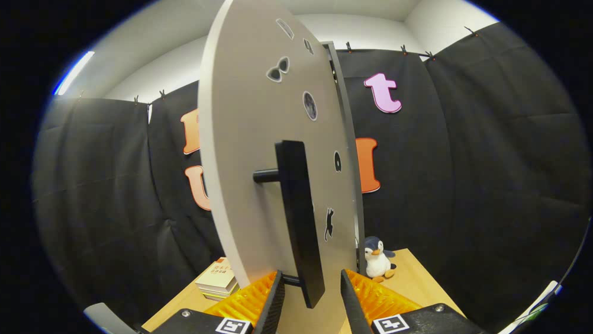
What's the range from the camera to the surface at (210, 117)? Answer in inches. 4.3in.
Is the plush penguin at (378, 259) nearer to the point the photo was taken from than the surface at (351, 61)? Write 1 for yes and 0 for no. 1
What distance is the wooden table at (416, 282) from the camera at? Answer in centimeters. 49.7cm.
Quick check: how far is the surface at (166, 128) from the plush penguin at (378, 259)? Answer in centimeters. 149.7cm.
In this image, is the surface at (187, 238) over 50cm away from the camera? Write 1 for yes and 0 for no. 1
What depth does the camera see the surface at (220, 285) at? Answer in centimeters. 52.5cm.
